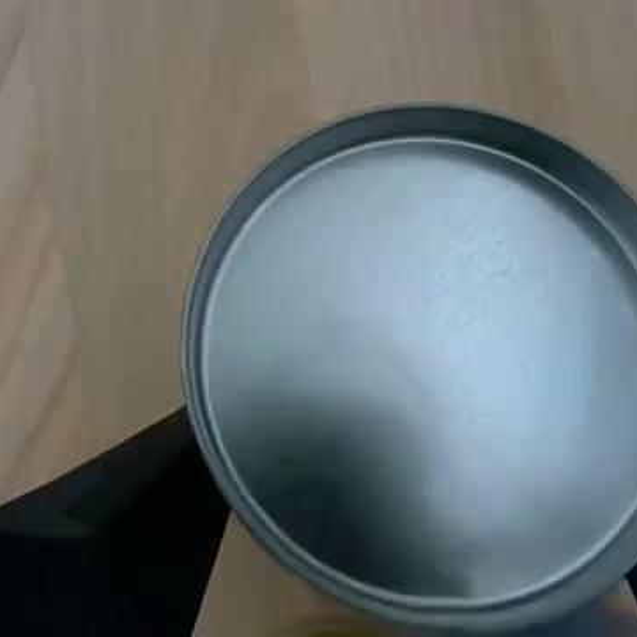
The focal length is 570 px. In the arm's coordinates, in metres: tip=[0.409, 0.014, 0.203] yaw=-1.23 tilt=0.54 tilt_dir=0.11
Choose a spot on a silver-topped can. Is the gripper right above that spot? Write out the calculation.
Silver-topped can: pixel (445, 361)
Where the gripper would land: (421, 423)
Offset right in the image ≈ -0.003 m
Offset up in the image ≈ 0.009 m
Image right, in the arm's axes = (cos(yaw), sin(yaw)) = (cos(-1.23), sin(-1.23)) = (0.334, -0.942)
Image up, in the arm's axes = (-sin(yaw), cos(yaw)) = (0.942, 0.334)
Move = offset right · image right + offset up · image up = -0.003 · (0.334, -0.942) + 0.009 · (0.942, 0.334) = (0.007, 0.006) m
Goal = tip + move = (0.409, 0.014) + (0.007, 0.006) = (0.416, 0.020) m
Length of the move = √(0.007² + 0.006²) = 0.009 m
Lined up (within 0.02 m)? 0.009 < 0.02, so yes
